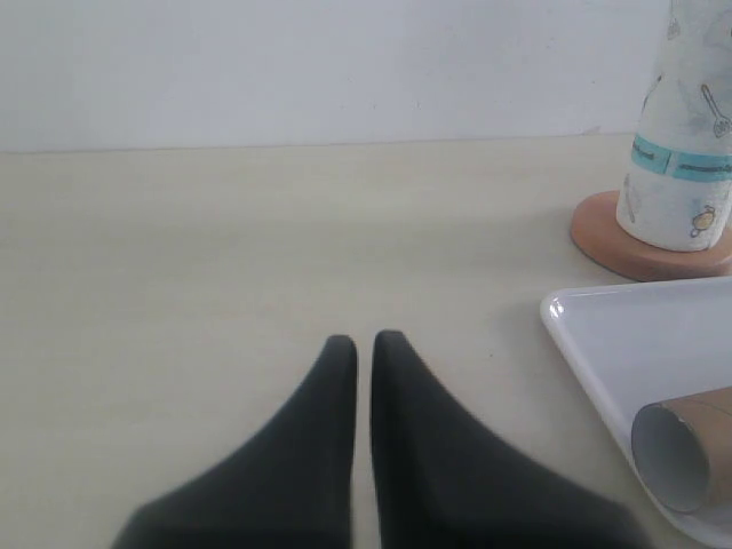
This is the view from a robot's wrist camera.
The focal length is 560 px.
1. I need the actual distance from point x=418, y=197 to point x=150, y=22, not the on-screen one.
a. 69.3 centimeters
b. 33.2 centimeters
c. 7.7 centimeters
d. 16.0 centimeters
b
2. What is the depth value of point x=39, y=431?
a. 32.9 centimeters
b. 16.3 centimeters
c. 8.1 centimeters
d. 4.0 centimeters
a
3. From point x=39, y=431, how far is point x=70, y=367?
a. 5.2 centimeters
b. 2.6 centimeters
a
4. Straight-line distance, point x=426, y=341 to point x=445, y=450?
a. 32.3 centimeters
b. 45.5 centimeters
a
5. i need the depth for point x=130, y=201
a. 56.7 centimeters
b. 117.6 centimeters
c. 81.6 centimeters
a
